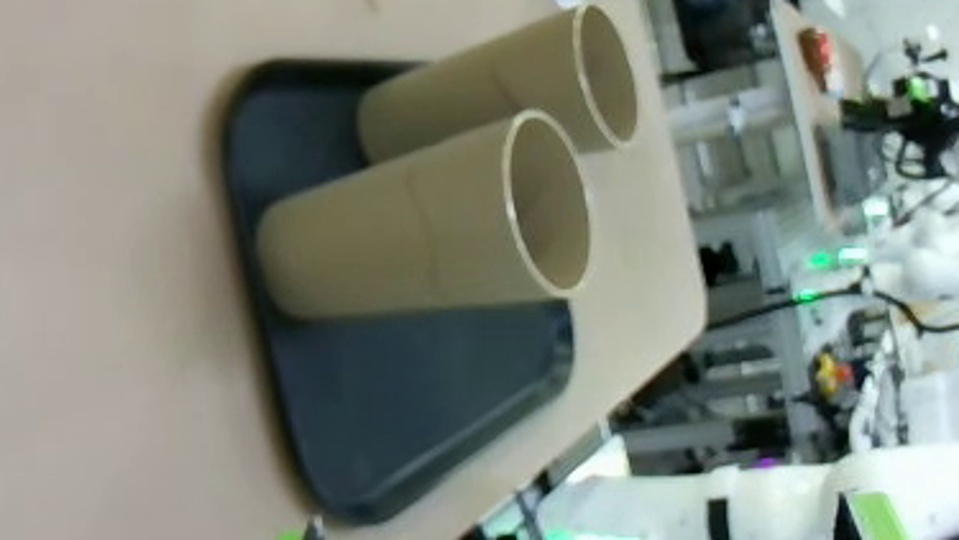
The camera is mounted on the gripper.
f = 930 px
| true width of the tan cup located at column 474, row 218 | 7 centimeters |
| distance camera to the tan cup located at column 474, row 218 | 39 centimeters |
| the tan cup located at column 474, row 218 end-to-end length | 17 centimeters |
